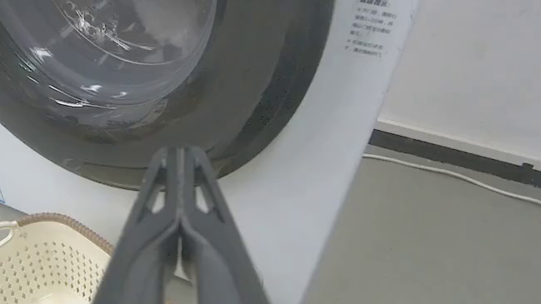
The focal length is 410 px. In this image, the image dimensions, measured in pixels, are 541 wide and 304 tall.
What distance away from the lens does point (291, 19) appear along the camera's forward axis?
30.3 cm

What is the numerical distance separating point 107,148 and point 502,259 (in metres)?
0.734

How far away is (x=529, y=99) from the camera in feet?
2.957

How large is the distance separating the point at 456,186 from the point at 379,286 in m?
0.348

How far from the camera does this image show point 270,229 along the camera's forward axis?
1.672 ft

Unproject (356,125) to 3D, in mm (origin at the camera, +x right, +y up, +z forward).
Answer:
(75, 25, 399)

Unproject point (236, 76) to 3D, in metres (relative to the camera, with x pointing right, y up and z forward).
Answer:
(-0.029, 0.065, 0.350)

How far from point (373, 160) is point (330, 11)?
741 mm

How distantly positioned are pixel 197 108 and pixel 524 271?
71.3 cm

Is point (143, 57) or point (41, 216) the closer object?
point (143, 57)

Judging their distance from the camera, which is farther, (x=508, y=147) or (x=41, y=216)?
(x=508, y=147)

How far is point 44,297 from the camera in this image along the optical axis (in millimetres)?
567

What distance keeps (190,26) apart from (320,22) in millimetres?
163

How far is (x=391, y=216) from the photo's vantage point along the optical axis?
2.864ft

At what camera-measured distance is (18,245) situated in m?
0.508

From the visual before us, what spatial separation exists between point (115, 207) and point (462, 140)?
2.458 ft

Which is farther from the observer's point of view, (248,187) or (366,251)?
(366,251)

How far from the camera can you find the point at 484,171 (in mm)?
1008

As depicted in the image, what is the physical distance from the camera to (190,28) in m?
0.409

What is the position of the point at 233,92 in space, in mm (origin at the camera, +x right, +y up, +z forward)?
(-32, 52, 357)

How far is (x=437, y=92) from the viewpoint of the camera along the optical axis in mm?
932

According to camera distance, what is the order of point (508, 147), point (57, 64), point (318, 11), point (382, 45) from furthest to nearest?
point (508, 147), point (57, 64), point (382, 45), point (318, 11)

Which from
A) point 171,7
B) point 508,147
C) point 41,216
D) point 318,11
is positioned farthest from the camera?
point 508,147
